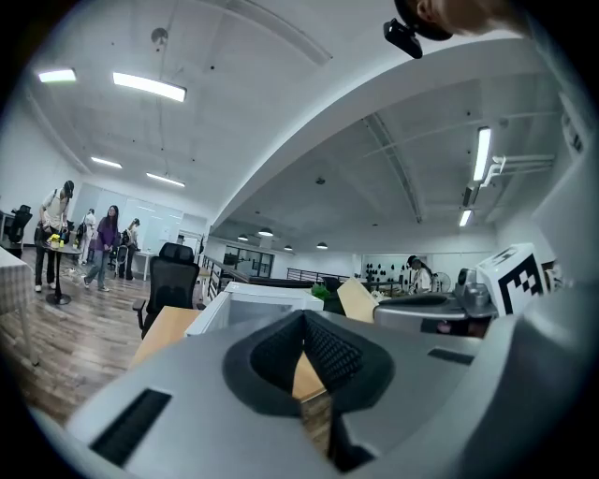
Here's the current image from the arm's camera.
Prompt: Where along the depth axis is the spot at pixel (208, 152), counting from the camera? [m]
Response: Roughly 2.86 meters from the viewpoint.

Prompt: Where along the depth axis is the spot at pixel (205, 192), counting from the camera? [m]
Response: Roughly 4.37 meters from the viewpoint.

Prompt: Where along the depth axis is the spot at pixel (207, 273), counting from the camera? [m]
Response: Roughly 2.22 meters from the viewpoint.

